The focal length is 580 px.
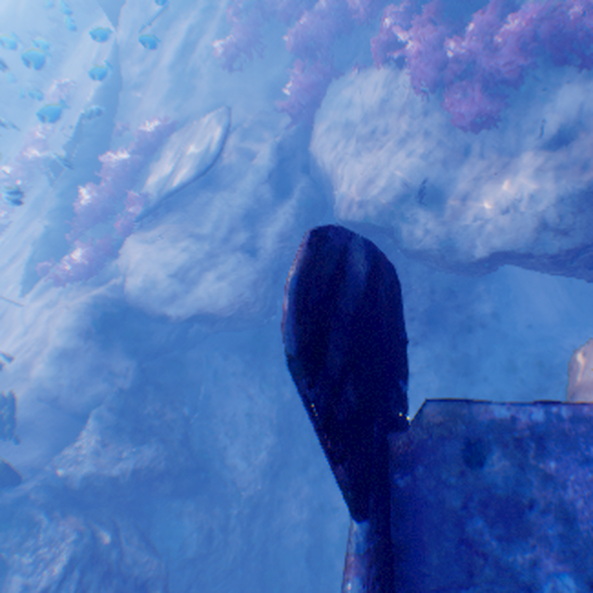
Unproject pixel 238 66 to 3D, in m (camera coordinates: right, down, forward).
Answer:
(-1.45, -5.95, 14.67)

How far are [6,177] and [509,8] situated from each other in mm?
17528

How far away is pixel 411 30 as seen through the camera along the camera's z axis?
10.5m

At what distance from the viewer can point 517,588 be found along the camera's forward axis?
356 centimetres

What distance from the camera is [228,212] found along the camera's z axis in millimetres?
12394

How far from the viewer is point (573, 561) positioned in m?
3.43

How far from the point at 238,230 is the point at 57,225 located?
591 centimetres

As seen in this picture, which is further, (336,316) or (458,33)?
(458,33)

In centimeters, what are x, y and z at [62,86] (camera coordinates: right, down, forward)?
(-764, -708, 1977)

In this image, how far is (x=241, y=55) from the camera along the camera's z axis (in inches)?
577

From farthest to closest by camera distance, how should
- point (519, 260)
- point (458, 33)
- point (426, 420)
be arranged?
point (458, 33) > point (519, 260) > point (426, 420)

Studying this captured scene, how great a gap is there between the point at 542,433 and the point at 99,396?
962 centimetres

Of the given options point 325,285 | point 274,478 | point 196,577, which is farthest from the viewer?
point 274,478

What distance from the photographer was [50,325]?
12.3 m

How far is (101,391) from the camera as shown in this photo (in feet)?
38.8

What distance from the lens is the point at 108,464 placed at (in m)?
10.7

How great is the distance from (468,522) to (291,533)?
9663mm

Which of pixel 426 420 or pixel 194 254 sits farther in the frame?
pixel 194 254

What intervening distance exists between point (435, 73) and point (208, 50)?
24.9 feet

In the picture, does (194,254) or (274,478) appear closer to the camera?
(194,254)

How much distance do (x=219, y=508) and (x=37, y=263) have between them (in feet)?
25.5

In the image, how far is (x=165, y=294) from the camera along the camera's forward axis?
12.0 m

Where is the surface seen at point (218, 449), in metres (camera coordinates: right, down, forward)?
(-1.50, 3.01, 12.50)
